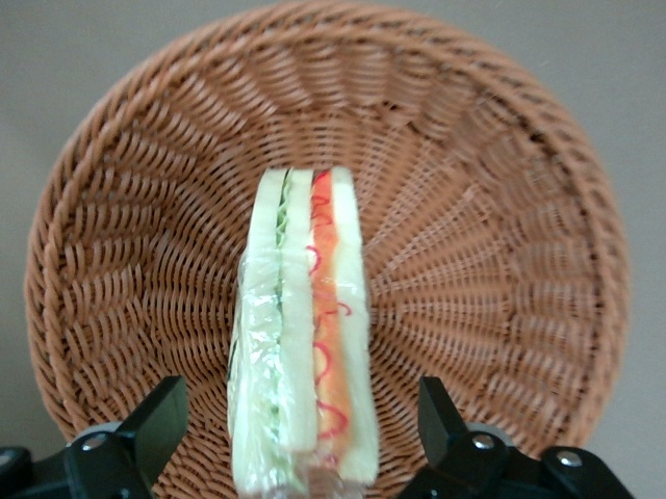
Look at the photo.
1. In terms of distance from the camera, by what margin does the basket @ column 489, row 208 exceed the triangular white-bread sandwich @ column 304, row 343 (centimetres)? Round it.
Roughly 9 cm.
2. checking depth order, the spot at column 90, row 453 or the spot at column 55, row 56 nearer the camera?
The spot at column 90, row 453.
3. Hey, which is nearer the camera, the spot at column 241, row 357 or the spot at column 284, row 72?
The spot at column 241, row 357.
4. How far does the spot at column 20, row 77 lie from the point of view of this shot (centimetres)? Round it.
Roughly 23 cm.
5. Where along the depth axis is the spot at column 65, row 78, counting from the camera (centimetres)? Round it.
Roughly 23 cm.
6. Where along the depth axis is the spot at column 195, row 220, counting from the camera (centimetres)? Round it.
Roughly 23 cm.
